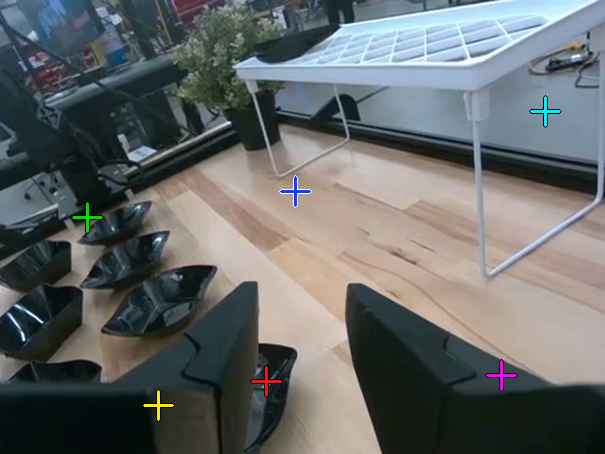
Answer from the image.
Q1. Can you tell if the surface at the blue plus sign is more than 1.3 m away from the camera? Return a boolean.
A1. false

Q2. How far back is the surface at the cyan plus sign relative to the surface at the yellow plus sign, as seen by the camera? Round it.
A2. 2.63 m

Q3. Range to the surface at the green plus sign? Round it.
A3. 0.64 m

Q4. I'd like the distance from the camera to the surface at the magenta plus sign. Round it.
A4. 0.06 m

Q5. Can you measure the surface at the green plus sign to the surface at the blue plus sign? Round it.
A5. 0.37 m

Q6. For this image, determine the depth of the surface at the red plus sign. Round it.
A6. 0.25 m

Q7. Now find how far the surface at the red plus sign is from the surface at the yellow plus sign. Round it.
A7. 0.23 m

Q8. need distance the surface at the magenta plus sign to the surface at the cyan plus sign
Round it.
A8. 3.07 m

